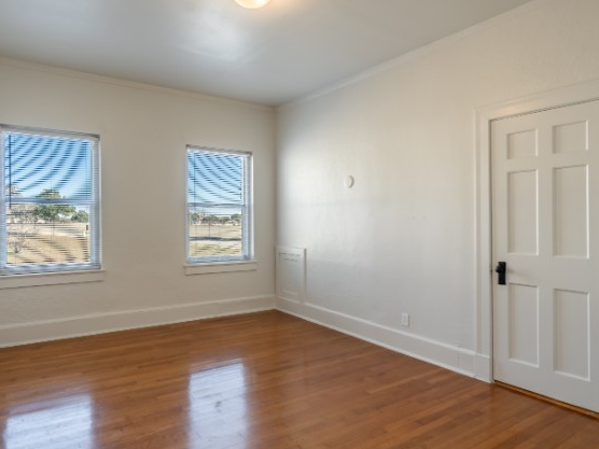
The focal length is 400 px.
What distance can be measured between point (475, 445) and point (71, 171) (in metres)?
4.49

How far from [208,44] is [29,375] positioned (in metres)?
3.38

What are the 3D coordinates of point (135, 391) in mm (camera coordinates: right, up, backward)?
(-1287, -1302, -3024)

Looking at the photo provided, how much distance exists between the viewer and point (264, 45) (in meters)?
3.85

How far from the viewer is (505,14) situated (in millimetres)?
3421

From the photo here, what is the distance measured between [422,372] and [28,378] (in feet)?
11.2

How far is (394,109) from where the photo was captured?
4.33 m

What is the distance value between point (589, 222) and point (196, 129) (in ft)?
13.8

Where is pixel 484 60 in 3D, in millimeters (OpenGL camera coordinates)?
(1534, 1384, -3596)

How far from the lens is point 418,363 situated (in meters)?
3.95

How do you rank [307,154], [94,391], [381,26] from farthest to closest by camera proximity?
[307,154] → [381,26] → [94,391]

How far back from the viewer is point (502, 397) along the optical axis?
3.27 metres

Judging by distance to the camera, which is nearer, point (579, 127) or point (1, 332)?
point (579, 127)

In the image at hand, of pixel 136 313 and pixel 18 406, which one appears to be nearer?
pixel 18 406

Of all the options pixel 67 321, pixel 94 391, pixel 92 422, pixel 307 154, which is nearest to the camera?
pixel 92 422

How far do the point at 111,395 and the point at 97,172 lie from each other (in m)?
2.65

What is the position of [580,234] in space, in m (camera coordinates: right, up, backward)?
(1.96, -0.07, -3.11)

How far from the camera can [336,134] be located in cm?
502

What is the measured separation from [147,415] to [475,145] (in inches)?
133

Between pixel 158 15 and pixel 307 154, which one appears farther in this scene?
pixel 307 154

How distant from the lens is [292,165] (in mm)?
5742

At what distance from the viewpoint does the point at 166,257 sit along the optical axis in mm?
5011

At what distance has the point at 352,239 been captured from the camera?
4845mm
